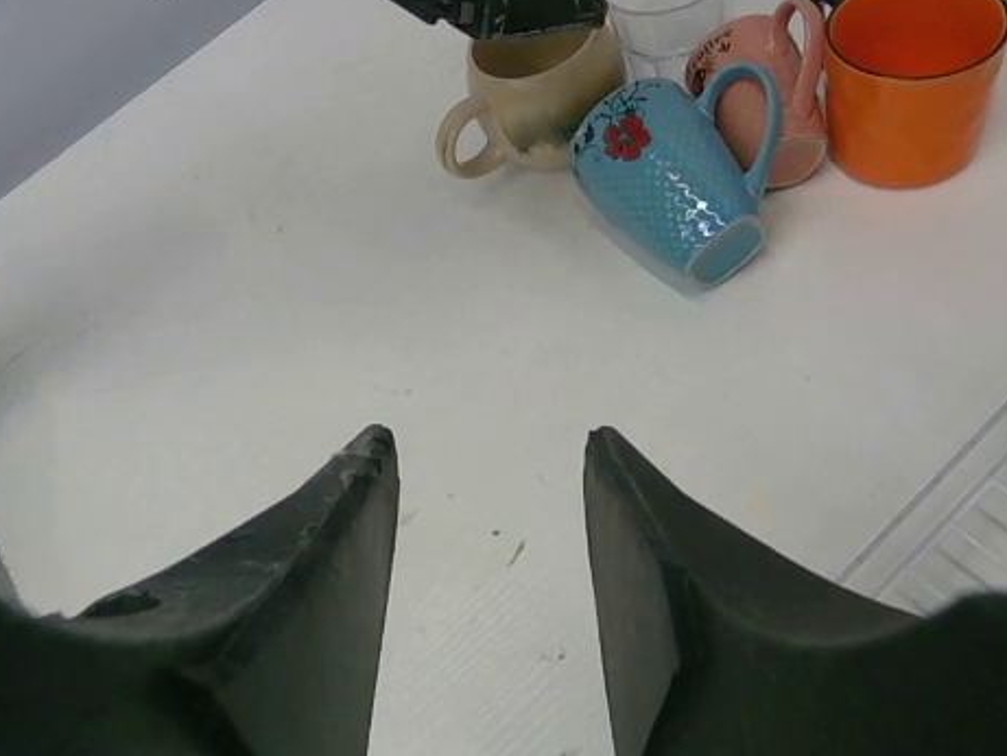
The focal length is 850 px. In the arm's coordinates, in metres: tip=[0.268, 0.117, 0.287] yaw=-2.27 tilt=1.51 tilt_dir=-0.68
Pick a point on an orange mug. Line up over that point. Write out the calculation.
Orange mug: pixel (916, 40)
Where the gripper would land: (678, 743)
Gap right in the picture ≈ 0.183 m
Gap up in the picture ≈ 0.348 m
Picture right, in the arm's axes = (cos(yaw), sin(yaw)) = (cos(-2.27), sin(-2.27)) = (-0.644, -0.765)
Picture up, in the arm's axes = (-sin(yaw), cos(yaw)) = (0.765, -0.644)
Move = gap right · picture right + gap up · picture up = 0.183 · (-0.644, -0.765) + 0.348 · (0.765, -0.644) = (0.148, -0.364) m
Goal = tip + move = (0.268, 0.117) + (0.148, -0.364) = (0.416, -0.247) m
Length of the move = √(0.148² + (-0.364)²) = 0.393 m
Already lined up (within 0.02 m)? 0.393 ≥ 0.02, so no
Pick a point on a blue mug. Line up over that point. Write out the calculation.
Blue mug: pixel (658, 171)
Where the gripper would land: (678, 743)
Gap right in the picture ≈ 0.030 m, ignoring height (the point only appears left of the landing spot because of the viewpoint)
Gap up in the picture ≈ 0.267 m
Picture right, in the arm's axes = (cos(yaw), sin(yaw)) = (cos(-2.27), sin(-2.27)) = (-0.644, -0.765)
Picture up, in the arm's axes = (-sin(yaw), cos(yaw)) = (0.765, -0.644)
Move = gap right · picture right + gap up · picture up = 0.030 · (-0.644, -0.765) + 0.267 · (0.765, -0.644) = (0.185, -0.195) m
Goal = tip + move = (0.268, 0.117) + (0.185, -0.195) = (0.453, -0.078) m
Length of the move = √(0.185² + (-0.195)²) = 0.269 m
Already lined up (within 0.02 m)? 0.269 ≥ 0.02, so no
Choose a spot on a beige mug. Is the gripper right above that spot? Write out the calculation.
Beige mug: pixel (531, 86)
Where the gripper would land: (678, 743)
Gap right in the picture ≈ -0.034 m
Gap up in the picture ≈ 0.344 m
Picture right, in the arm's axes = (cos(yaw), sin(yaw)) = (cos(-2.27), sin(-2.27)) = (-0.644, -0.765)
Picture up, in the arm's axes = (-sin(yaw), cos(yaw)) = (0.765, -0.644)
Move = gap right · picture right + gap up · picture up = -0.034 · (-0.644, -0.765) + 0.344 · (0.765, -0.644) = (0.285, -0.196) m
Goal = tip + move = (0.268, 0.117) + (0.285, -0.196) = (0.553, -0.079) m
Length of the move = √(0.285² + (-0.196)²) = 0.346 m
Lined up (within 0.02 m)? 0.346 ≥ 0.02, so no
